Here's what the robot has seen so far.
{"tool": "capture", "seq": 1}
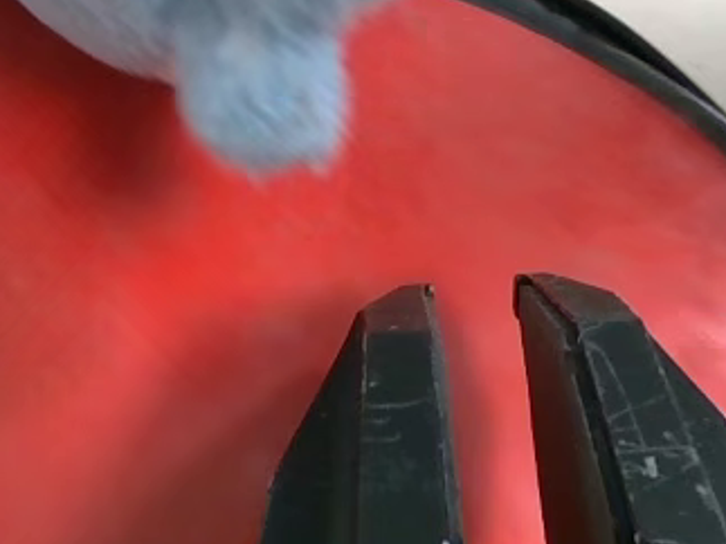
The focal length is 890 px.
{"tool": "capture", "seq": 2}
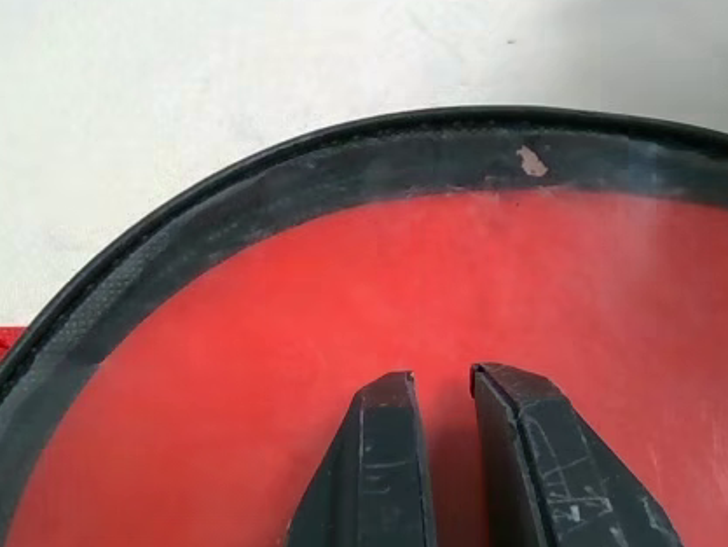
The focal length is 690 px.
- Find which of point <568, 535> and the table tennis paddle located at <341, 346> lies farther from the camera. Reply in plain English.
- Between point <568, 535> and the table tennis paddle located at <341, 346>, the object deeper in the scene is the table tennis paddle located at <341, 346>.
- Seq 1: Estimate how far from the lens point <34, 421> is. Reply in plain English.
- From the lens, point <34, 421> is about 103mm away.
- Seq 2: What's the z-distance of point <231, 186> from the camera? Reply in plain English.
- Along the camera's viewing axis, point <231, 186> is 135mm out.
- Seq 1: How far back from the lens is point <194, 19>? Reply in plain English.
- The picture puts point <194, 19> at a depth of 87mm.
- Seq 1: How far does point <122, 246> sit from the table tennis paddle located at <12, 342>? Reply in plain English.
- The distance from the table tennis paddle located at <12, 342> to point <122, 246> is 19mm.
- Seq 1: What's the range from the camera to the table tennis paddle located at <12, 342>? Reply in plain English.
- The camera sees the table tennis paddle located at <12, 342> at a depth of 108mm.
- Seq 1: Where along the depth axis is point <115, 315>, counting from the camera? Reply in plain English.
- The distance between the lens and point <115, 315> is 113mm.
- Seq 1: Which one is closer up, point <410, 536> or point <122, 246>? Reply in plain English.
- Between point <410, 536> and point <122, 246>, the one that comes first in depth is point <410, 536>.
